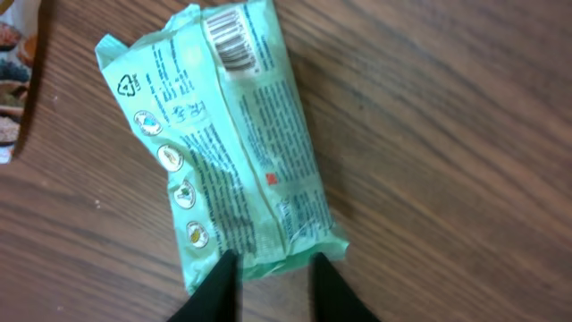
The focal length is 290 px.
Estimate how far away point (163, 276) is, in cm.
17.2
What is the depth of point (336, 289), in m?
0.068
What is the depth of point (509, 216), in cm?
14.1
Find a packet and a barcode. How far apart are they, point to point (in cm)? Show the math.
Packet: pixel (201, 83), depth ≈ 11.7 cm
Barcode: pixel (225, 25), depth ≈ 11.6 cm
Gap in the image plane ≈ 2.5 cm
Depth gap = 11.7 - 11.6 = 0.1 cm
Straight-line distance = sqrt(gap in the image plane^2 + depth gap^2) = sqrt(2.5^2 + 0.1^2) = 2.5 cm
